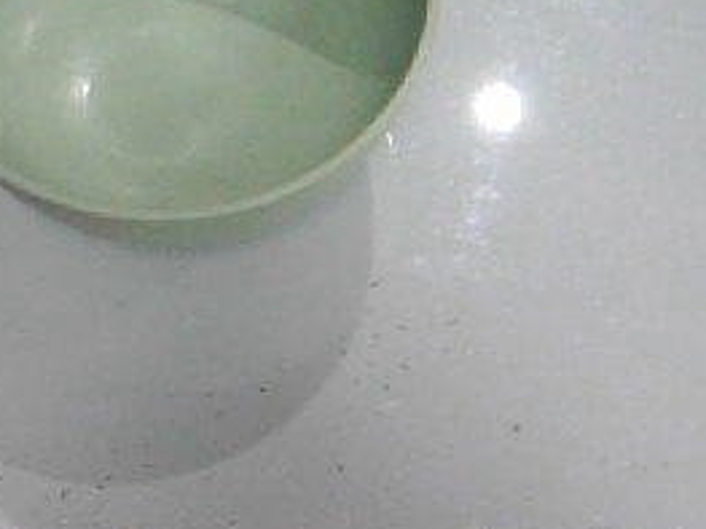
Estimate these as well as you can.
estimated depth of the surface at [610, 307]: 14 in
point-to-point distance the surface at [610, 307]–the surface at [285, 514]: 4 in
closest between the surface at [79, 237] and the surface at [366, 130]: the surface at [366, 130]
